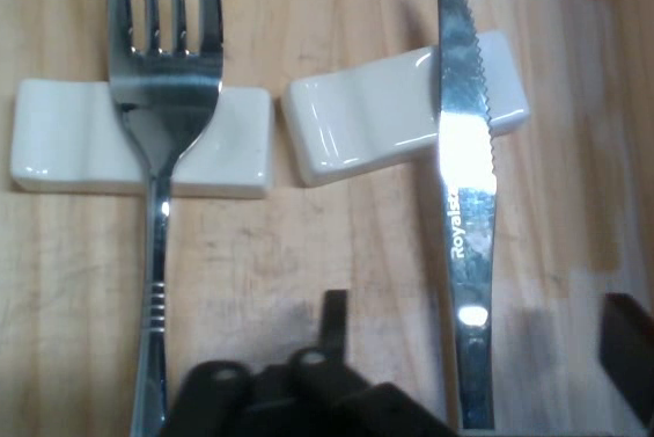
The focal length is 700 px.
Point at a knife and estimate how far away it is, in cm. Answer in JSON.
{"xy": [467, 194], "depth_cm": 22.5}
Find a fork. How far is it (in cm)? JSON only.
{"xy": [161, 79], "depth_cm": 20.8}
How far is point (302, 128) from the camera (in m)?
0.22
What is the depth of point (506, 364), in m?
0.22
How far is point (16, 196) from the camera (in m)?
0.22
